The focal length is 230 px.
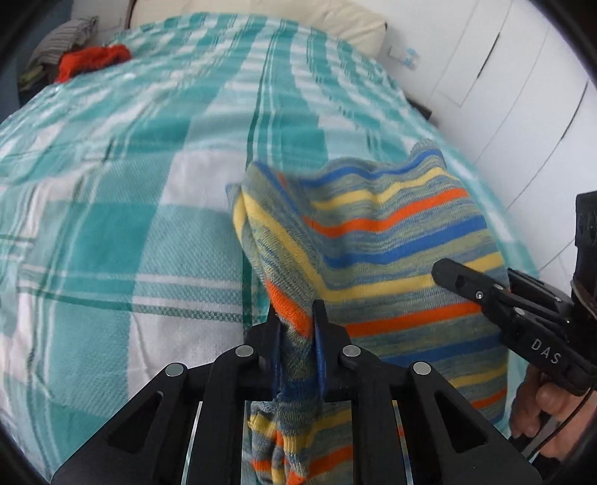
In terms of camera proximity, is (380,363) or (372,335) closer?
(380,363)

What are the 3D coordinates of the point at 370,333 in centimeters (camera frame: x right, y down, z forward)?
(4.8, 5.4, 13.3)

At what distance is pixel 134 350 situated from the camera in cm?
9.9

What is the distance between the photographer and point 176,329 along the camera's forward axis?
0.376 ft

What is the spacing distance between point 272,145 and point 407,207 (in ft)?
0.512

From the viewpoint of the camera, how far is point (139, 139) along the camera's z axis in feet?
0.629

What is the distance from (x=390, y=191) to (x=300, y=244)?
0.108m

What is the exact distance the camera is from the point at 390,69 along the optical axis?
123.7 centimetres

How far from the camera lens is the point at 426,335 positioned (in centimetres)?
12.6

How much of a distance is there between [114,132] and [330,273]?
0.975 ft

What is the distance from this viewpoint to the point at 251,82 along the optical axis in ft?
1.358

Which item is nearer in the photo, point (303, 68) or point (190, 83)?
point (190, 83)

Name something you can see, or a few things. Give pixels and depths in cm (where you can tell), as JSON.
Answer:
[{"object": "red cloth", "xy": [93, 62]}, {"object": "folded striped garment", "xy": [392, 243], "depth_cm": 16.7}, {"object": "teal plaid bed", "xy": [130, 231], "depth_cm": 13.7}]

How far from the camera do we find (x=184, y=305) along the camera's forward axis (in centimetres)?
12.4

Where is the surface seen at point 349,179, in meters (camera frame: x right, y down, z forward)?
(0.050, -0.063, 0.201)

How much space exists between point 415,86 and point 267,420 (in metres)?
2.089

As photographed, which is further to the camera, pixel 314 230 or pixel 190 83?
pixel 190 83

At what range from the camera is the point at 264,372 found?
7.1 centimetres
